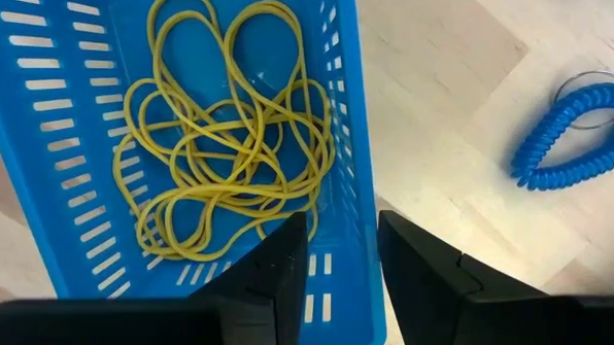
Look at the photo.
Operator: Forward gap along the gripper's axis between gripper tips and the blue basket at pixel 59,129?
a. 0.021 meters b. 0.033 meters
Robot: a
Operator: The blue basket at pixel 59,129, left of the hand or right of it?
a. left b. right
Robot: a
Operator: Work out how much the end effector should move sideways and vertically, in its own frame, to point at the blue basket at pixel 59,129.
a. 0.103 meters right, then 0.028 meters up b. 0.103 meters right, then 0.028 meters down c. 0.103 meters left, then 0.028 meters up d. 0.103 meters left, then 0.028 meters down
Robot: c
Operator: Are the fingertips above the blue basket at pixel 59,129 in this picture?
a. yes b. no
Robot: b
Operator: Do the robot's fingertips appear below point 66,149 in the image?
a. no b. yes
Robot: b
